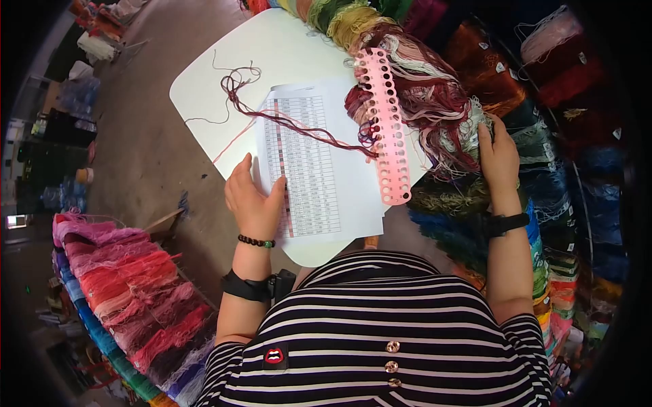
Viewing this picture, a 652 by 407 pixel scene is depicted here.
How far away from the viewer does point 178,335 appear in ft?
1.959

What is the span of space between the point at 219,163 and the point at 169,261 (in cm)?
89.4

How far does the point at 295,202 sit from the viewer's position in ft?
1.228

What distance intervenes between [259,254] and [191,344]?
0.771m

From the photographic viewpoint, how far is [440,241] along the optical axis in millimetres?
746

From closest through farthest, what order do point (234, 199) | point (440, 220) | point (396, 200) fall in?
point (234, 199), point (396, 200), point (440, 220)

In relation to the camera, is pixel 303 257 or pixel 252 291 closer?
pixel 252 291

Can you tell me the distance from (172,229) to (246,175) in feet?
4.879

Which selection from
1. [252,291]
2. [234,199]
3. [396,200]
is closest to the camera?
[252,291]

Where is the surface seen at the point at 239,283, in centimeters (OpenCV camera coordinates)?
(-12.7, 12.5, 30.1)

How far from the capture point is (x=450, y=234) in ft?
1.924

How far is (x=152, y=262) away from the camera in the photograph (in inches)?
30.35

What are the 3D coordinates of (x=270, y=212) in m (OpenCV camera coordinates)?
(-0.076, 0.011, 0.325)

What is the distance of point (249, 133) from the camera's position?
1.205 feet

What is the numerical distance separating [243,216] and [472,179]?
0.417 m

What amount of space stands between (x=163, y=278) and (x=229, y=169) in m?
0.838

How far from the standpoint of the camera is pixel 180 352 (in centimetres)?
55.8

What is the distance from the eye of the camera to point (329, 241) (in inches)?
14.79

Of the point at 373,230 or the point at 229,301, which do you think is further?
the point at 373,230

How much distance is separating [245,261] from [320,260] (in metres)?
0.141

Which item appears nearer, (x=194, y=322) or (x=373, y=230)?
(x=373, y=230)

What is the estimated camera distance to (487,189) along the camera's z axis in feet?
0.956

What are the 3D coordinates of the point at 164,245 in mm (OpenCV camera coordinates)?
(-1307, 335, 1396)
